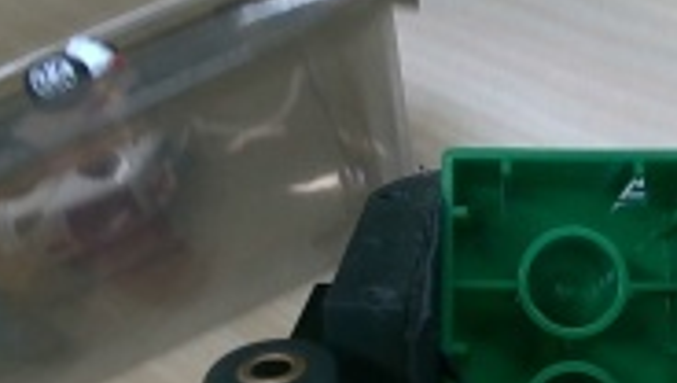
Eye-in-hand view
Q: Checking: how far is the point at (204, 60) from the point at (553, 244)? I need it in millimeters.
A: Roughly 65 mm
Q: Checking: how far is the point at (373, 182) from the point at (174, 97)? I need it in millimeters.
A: Roughly 88 mm
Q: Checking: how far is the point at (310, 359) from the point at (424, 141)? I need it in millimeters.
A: Roughly 196 mm
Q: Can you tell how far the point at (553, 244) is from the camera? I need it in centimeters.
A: Roughly 8.8 cm
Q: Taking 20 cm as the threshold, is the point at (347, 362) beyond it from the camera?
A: No
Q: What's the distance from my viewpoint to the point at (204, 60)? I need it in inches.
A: Roughly 5.1 in
